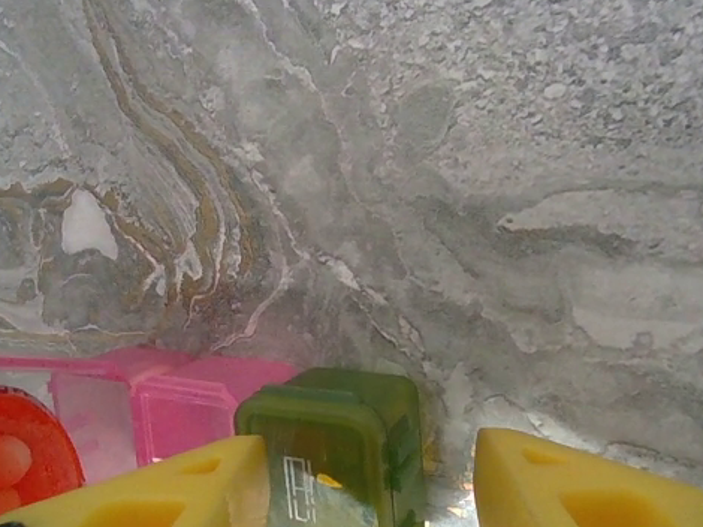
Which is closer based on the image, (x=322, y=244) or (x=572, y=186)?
(x=572, y=186)

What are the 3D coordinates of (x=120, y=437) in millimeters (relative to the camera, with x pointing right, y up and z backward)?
(-59, -44, -152)

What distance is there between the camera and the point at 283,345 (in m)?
0.130

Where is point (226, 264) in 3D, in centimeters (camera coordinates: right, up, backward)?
(-2.8, 0.0, -13.4)

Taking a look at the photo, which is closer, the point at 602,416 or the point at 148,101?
the point at 602,416

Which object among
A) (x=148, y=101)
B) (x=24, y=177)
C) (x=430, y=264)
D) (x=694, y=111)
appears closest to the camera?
(x=694, y=111)

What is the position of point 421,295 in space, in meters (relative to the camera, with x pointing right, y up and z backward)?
(0.013, -0.006, -0.113)

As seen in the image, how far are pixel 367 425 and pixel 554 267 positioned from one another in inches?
1.64

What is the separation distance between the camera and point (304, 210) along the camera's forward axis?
122mm

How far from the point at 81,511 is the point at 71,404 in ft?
0.329

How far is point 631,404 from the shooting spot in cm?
9.8

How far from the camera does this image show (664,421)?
9.6 centimetres

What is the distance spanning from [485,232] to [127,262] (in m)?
0.092

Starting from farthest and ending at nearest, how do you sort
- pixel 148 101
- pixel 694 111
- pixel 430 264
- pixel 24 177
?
pixel 24 177 → pixel 148 101 → pixel 430 264 → pixel 694 111

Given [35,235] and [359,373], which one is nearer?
[359,373]

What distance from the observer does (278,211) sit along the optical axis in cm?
12.5

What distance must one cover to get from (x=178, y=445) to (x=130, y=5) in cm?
10.1

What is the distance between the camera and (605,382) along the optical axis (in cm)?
9.9

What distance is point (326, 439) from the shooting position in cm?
9.6

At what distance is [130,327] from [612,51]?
127 mm

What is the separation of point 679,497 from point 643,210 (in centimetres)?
4.4

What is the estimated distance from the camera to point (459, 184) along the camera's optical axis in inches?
4.17

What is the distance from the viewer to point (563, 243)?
3.90 inches
